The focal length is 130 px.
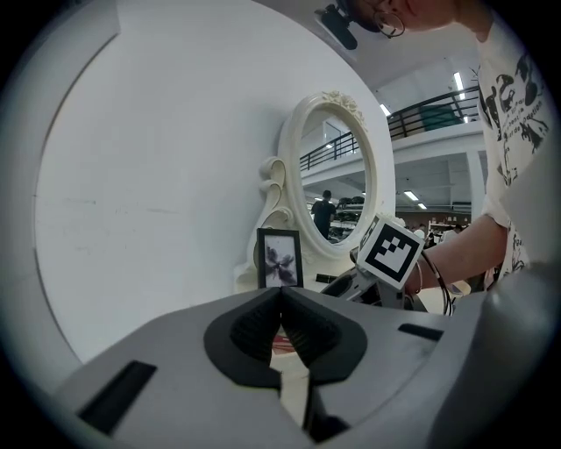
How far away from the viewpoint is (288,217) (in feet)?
1.17

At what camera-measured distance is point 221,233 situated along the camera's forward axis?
1.119ft

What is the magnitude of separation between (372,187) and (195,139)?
0.76 m

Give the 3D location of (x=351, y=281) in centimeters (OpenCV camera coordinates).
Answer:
(11.6, 9.4, 19.0)

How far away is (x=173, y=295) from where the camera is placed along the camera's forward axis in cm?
28.7

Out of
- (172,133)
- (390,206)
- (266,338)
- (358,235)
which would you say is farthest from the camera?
(390,206)

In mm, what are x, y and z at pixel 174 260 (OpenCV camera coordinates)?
(-280, 100, 291)

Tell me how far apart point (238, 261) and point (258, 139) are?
0.37 meters

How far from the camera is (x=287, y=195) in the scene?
35.2cm

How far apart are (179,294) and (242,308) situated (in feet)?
1.24

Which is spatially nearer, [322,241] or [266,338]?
[266,338]

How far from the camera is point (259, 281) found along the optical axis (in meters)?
0.27

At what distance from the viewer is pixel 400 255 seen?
120 millimetres

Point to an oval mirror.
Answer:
(337, 172)

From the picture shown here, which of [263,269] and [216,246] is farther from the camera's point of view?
[216,246]

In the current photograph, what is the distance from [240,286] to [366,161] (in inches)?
31.08

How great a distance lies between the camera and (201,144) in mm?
297

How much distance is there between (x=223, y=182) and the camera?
334 mm
